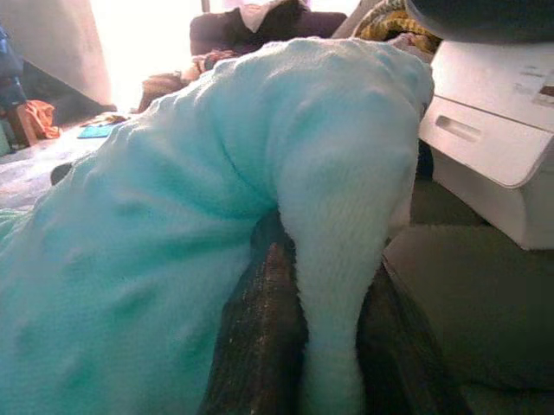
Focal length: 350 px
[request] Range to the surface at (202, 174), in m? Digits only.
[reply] 0.101
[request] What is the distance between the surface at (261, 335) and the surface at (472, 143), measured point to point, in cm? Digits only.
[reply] 60.6
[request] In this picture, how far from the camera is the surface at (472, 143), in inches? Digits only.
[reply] 22.1
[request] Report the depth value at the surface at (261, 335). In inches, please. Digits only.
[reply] 2.2
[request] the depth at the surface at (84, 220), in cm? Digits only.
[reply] 10.0
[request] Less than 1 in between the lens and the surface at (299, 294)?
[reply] No
